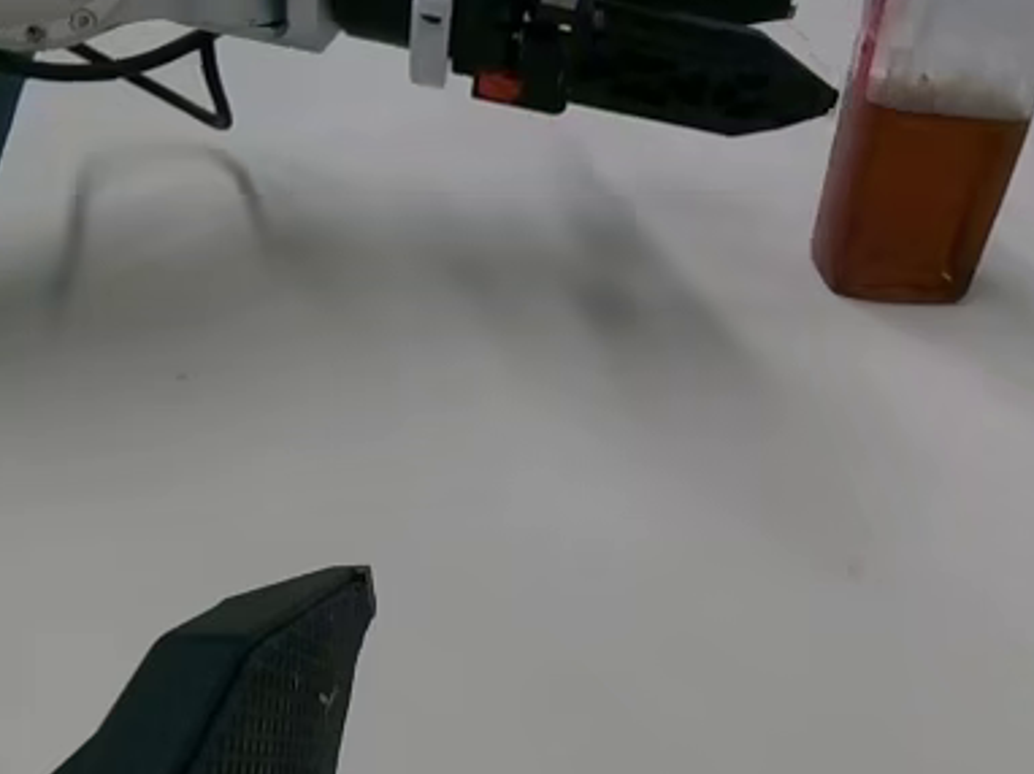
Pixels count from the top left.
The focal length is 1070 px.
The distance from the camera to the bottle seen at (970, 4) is 31.6 centimeters.
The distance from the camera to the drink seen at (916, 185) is 35.2 centimeters.
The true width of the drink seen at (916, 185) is 5.9 centimeters.
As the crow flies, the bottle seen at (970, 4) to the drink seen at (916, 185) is 5.7 centimeters.
